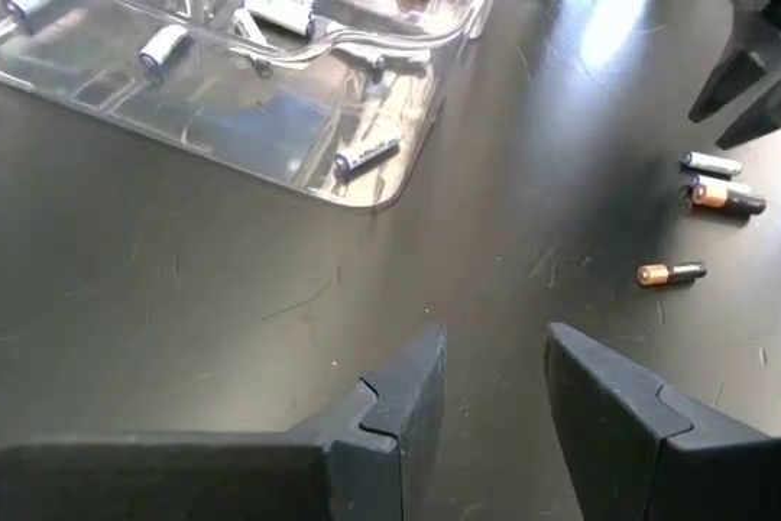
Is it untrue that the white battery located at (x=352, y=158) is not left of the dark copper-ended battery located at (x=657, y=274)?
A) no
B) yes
B)

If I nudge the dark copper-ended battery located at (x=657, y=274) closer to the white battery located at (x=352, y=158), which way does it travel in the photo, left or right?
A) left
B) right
A)

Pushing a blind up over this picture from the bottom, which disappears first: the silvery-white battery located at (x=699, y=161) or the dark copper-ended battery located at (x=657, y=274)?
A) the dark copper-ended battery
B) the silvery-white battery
A)

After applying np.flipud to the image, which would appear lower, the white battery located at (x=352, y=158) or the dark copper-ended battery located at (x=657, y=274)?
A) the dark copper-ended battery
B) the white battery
B)

